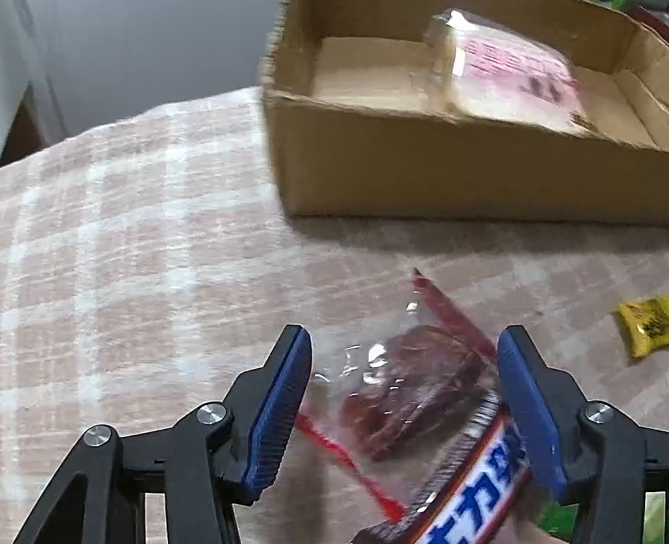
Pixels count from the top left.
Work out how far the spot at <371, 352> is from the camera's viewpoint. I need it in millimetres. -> 150 mm
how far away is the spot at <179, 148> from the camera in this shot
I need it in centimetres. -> 20.2 cm
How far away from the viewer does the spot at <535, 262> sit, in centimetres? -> 17.0 cm
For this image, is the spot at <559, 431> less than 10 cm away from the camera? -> yes
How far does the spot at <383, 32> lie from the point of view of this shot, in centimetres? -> 24.7 cm
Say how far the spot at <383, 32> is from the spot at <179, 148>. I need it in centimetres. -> 15.9 cm
